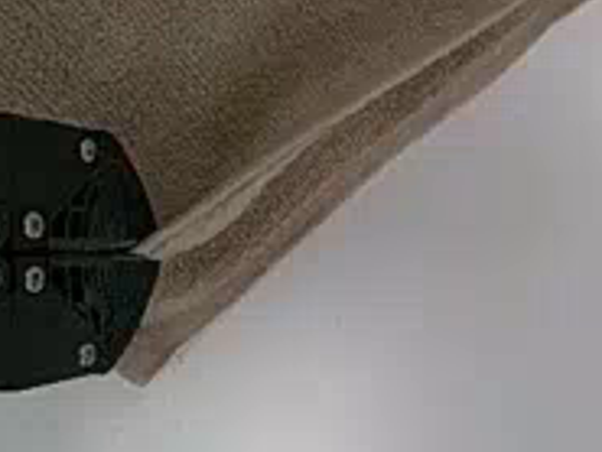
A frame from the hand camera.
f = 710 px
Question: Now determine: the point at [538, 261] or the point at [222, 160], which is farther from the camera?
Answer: Of the pair the point at [538, 261] and the point at [222, 160], the one farther out is the point at [538, 261].

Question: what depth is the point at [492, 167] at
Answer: In this image, the depth of the point at [492, 167] is roughly 0.268 meters.

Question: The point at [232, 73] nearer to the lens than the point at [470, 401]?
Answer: yes

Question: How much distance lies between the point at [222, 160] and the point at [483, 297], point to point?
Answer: Measured in 3D, the distance from the point at [222, 160] to the point at [483, 297] is 0.121 meters.

